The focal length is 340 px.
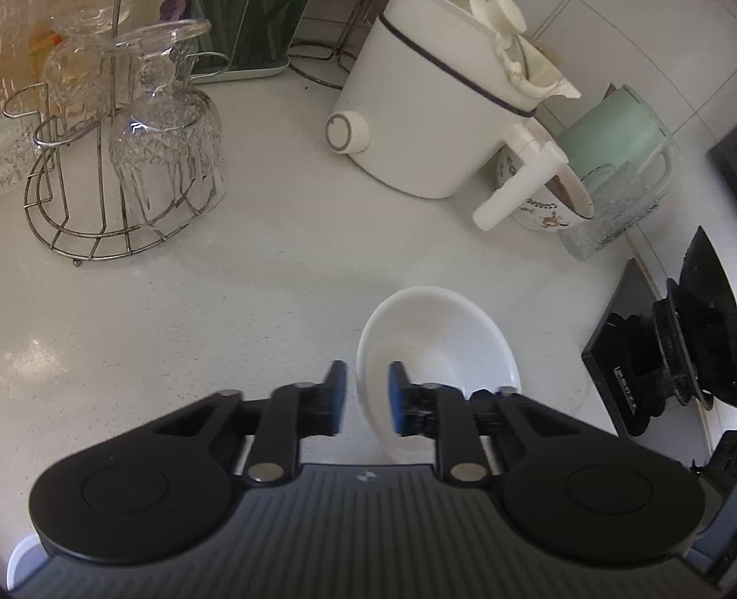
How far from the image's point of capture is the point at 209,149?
16.3 cm

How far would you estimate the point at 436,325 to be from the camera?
0.698 ft

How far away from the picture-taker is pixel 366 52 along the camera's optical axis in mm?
253

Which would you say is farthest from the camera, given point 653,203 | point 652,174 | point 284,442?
point 652,174

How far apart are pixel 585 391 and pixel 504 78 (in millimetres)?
325

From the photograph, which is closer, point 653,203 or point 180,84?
point 180,84

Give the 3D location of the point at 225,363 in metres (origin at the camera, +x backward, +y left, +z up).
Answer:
(-0.186, 0.084, -0.043)

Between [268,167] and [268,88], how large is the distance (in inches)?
5.32

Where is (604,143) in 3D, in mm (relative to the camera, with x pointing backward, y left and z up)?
(-426, -383, 238)

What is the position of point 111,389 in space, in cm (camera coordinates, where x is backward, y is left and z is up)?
(-14.7, 14.4, -5.6)

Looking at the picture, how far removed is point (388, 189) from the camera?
320 mm

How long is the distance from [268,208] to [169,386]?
0.15m

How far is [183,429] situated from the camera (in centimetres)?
7.5

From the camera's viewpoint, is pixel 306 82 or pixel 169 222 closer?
pixel 169 222

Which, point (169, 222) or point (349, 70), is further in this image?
point (349, 70)

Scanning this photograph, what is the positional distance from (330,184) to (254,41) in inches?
7.51

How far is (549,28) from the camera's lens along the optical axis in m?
0.59

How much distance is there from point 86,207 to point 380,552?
264mm

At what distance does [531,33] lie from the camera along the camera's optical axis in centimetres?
59.8

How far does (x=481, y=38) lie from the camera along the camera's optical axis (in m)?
0.18

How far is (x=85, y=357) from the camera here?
0.479ft

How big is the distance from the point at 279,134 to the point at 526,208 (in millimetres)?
281

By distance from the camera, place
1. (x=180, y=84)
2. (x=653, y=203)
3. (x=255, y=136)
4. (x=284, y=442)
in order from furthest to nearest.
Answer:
(x=653, y=203) > (x=255, y=136) > (x=180, y=84) > (x=284, y=442)
